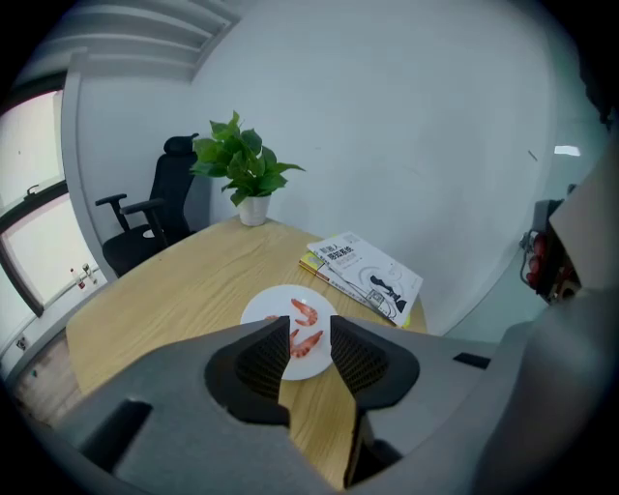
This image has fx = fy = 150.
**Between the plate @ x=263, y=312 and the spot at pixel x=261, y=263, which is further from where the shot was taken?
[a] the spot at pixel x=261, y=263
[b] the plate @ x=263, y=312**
[a] the spot at pixel x=261, y=263

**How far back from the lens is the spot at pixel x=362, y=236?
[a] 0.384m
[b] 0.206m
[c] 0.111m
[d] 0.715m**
[d] 0.715m

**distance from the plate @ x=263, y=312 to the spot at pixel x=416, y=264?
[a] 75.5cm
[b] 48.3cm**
[a] 75.5cm

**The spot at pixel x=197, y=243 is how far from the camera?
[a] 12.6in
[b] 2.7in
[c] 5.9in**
[a] 12.6in

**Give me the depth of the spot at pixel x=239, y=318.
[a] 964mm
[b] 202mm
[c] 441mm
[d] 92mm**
[b] 202mm

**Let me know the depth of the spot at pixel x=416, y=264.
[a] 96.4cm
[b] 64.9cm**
[b] 64.9cm

